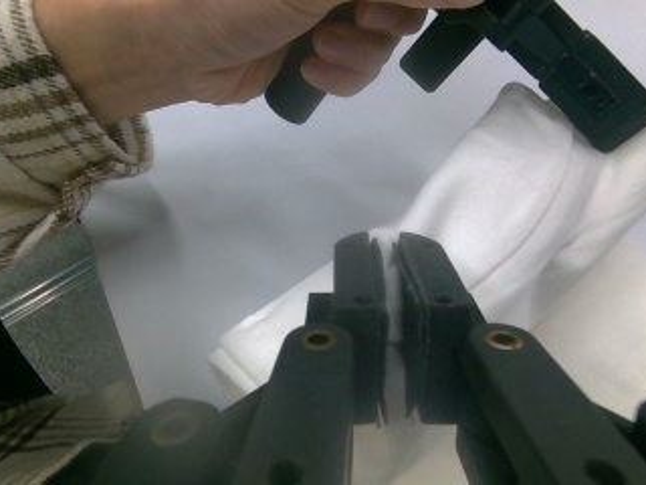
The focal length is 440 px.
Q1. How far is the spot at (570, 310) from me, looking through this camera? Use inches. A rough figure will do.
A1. 7 inches

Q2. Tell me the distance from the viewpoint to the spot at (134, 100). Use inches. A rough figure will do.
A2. 7 inches

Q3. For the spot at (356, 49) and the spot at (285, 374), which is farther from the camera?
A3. the spot at (356, 49)

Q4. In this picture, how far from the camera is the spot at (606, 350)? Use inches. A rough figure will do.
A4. 7 inches

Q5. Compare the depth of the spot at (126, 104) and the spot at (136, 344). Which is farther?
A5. the spot at (136, 344)

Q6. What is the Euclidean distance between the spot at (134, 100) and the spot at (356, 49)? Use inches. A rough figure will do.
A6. 4 inches

